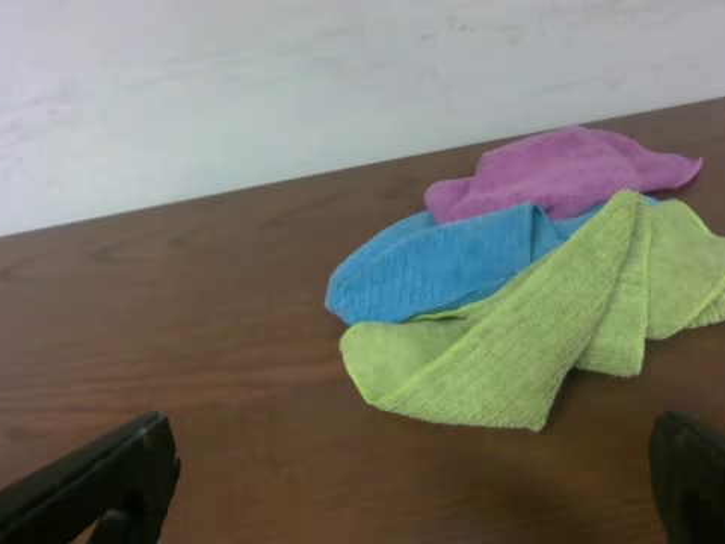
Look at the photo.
From where this photo was taken, how far away is the spot at pixel (249, 449)?
0.303 m

which of the spot at pixel (65, 271) and the spot at pixel (582, 244) does the camera see from farther away
the spot at pixel (65, 271)

how far is it the spot at pixel (642, 191) to the spot at pixel (274, 473)
0.378 m

